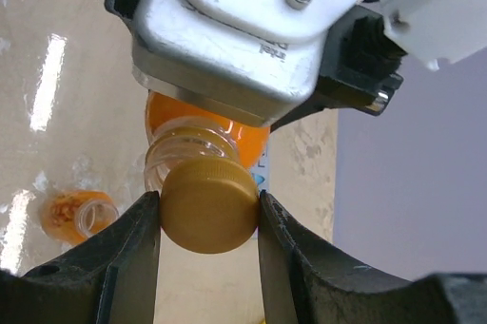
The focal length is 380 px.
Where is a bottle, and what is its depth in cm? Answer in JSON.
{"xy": [202, 152], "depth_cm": 14.9}
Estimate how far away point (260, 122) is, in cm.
9.9
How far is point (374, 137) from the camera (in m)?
0.738
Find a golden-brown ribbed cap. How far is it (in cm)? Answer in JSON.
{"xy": [208, 193], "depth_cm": 13.3}
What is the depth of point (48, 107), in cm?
44.3
